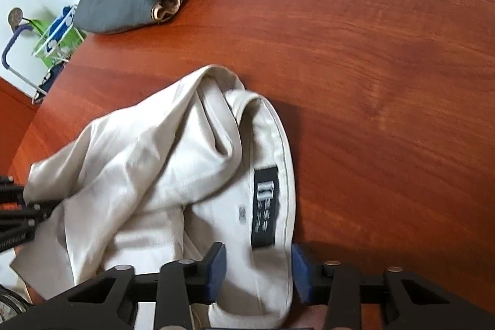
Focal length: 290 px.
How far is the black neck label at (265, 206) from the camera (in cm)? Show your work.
True size: about 1.3 cm
Opposite edges: (253, 206), (277, 207)
Size in the image = sqrt((277 - 253)^2 + (207 - 206)^2) = 24 px
Depth = focal length * true size / size in the image = 290 * 1.3 / 24 = 15.7 cm
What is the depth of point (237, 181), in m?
0.167
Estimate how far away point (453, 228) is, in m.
0.118
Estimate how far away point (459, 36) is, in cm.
15.0
